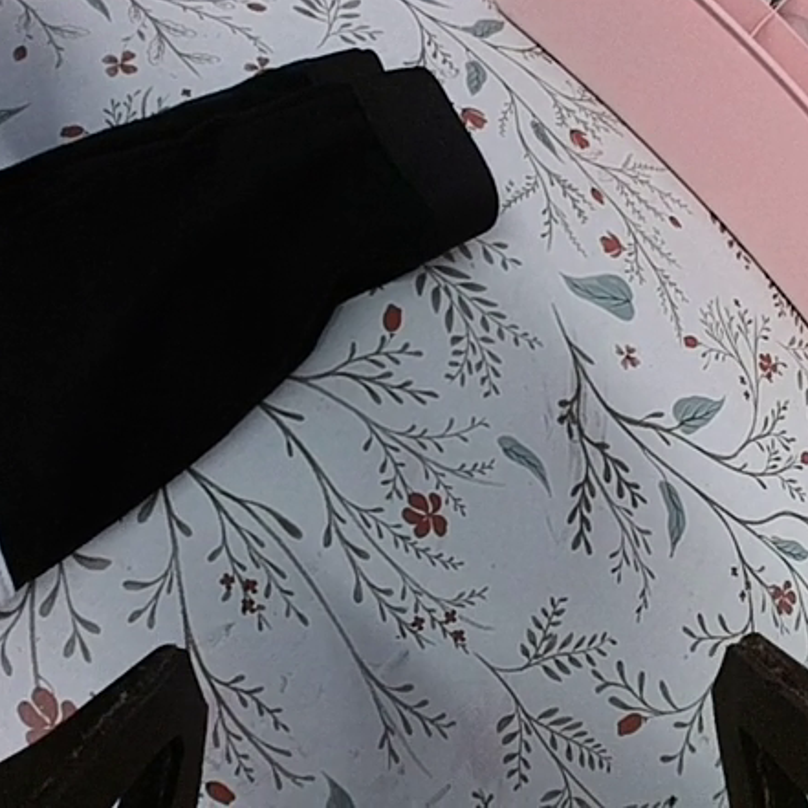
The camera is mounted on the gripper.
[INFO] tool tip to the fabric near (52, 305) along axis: 71 millimeters
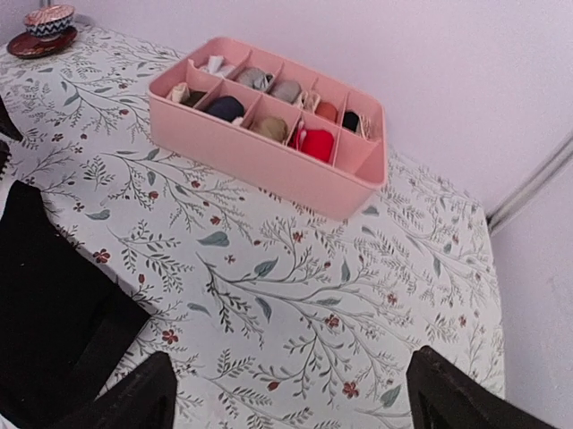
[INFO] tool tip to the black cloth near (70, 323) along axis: 78 millimeters
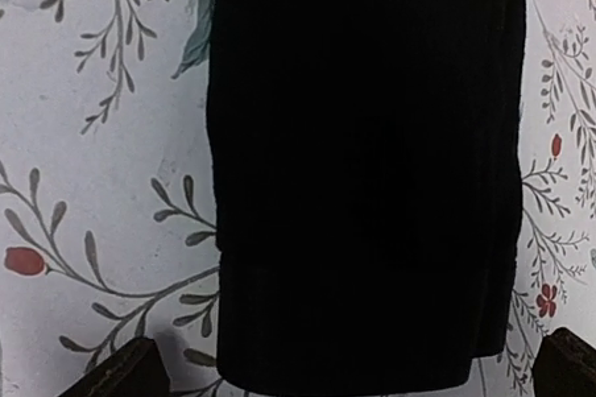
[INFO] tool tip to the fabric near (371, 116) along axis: 44 millimeters
